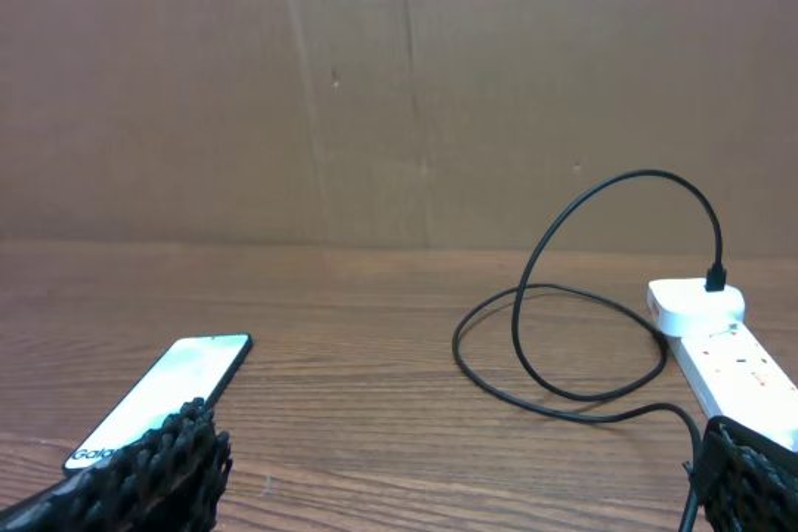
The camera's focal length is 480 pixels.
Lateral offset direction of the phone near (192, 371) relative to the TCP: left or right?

Aligning the TCP with the phone near (192, 371) requires a shift to the left.

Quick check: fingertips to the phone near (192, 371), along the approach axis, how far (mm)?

Counting only the direction the gripper points, the phone near (192, 371) is ahead of the jaw tips by 263 millimeters.

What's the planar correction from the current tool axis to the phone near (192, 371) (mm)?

The sideways and vertical offset from the gripper's axis to the phone near (192, 371) is 241 millimeters to the left and 185 millimeters down.

